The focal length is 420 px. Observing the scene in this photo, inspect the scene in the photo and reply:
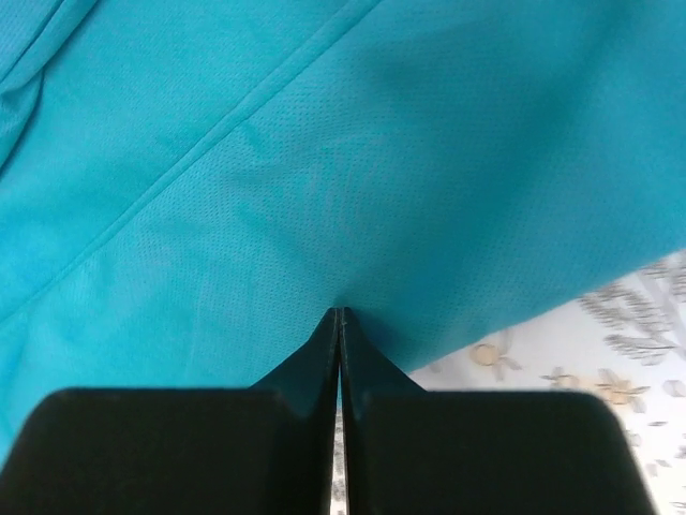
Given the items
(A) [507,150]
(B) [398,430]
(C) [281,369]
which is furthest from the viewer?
(A) [507,150]

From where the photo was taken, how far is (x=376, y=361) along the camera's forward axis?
0.312 ft

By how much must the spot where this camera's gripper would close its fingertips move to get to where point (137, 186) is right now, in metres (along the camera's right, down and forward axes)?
(-0.074, -0.047, 0.003)

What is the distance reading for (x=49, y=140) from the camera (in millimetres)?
156

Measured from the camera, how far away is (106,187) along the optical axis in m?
0.156

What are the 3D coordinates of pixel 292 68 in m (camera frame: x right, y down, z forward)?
(-0.015, -0.057, 0.124)

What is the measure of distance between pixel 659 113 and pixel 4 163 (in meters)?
0.220

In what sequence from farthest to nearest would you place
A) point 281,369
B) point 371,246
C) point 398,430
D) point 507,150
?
point 371,246, point 507,150, point 281,369, point 398,430

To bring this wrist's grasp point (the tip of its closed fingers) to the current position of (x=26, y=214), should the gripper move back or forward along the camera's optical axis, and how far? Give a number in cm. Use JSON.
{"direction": "forward", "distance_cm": 1.9}

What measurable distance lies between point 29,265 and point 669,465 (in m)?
0.258

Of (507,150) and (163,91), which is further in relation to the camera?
(163,91)

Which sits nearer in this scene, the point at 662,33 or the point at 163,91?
the point at 662,33

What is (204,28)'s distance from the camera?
12.8 centimetres

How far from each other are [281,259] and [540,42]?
0.326 feet

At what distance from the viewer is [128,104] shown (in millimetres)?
143

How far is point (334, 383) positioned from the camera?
0.083 metres

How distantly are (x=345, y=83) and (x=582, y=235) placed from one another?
80mm

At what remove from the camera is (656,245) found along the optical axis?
0.371 ft

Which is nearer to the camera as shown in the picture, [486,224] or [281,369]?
[281,369]

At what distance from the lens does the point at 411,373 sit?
0.505 feet

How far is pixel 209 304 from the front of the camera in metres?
0.163

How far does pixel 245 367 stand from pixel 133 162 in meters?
0.088

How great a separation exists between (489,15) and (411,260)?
0.231 ft

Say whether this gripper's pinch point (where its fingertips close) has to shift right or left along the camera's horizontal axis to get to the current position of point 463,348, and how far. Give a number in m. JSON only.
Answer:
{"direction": "right", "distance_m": 0.043}

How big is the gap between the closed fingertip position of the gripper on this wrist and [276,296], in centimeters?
2.5

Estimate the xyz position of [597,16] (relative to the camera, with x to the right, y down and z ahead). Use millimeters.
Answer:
(61, -59, 100)

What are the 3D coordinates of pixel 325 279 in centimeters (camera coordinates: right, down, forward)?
(-0.6, 0.6, 14.6)
